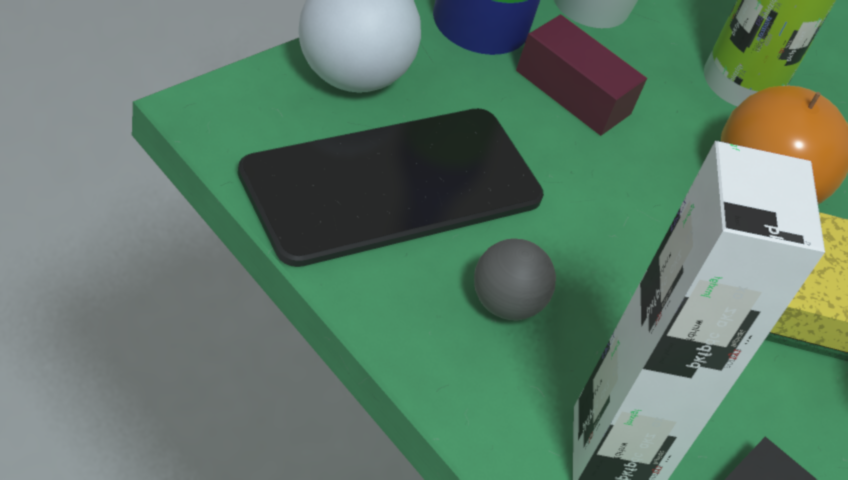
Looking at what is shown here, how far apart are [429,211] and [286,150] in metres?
0.081

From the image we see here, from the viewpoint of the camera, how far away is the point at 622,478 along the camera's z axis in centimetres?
56.0

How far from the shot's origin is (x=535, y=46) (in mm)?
724

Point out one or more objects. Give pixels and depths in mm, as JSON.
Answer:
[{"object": "phone", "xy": [387, 185], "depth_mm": 656}, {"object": "box", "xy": [698, 313], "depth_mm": 468}]

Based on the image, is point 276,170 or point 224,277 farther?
point 224,277

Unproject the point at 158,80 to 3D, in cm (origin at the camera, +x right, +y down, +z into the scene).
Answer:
(-36.5, -21.9, 174.1)

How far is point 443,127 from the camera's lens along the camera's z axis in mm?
692

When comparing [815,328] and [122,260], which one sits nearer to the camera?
[815,328]

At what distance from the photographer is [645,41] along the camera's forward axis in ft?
2.586

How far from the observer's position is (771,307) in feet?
1.516

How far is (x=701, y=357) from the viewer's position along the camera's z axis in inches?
19.23

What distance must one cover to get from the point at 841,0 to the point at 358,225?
1.368 ft

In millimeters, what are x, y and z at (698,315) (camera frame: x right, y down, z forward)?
(102, 28, 469)

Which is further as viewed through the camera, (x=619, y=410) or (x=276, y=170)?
(x=276, y=170)

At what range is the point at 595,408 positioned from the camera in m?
0.558

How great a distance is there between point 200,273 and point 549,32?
90.3 cm

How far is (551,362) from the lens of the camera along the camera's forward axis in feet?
2.015

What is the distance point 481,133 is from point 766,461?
23.3 centimetres
